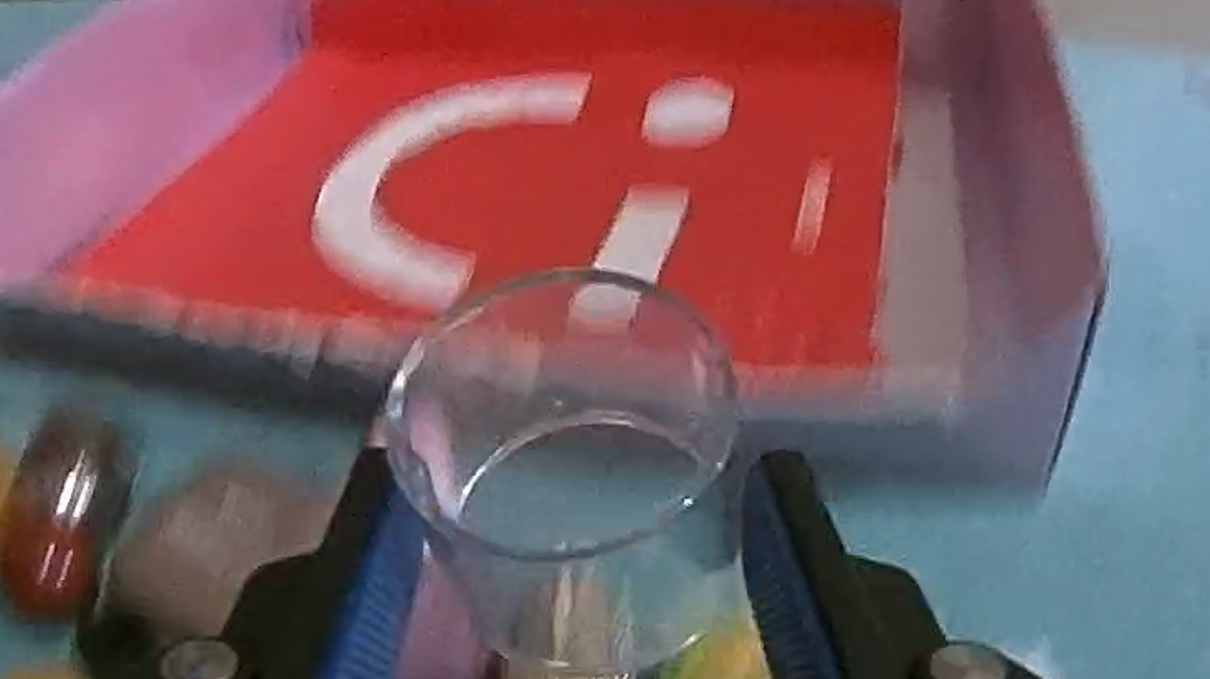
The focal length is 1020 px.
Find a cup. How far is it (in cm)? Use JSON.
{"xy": [561, 428], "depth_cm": 14.0}
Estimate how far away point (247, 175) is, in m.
0.366
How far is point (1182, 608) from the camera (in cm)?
18.1
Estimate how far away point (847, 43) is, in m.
0.376
